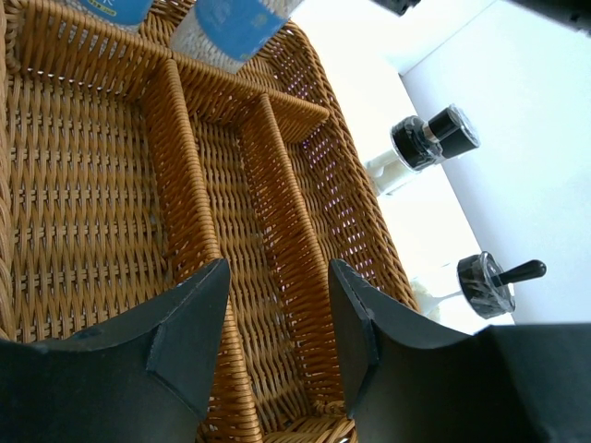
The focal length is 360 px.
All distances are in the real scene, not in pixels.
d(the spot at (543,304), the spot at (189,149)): 707 millimetres
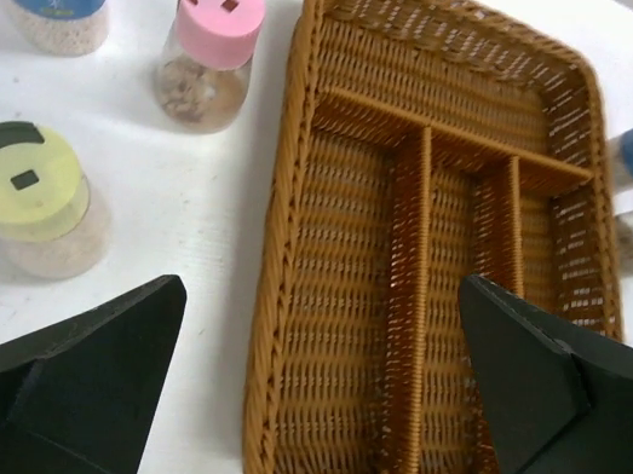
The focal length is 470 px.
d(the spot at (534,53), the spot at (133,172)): 364 millimetres
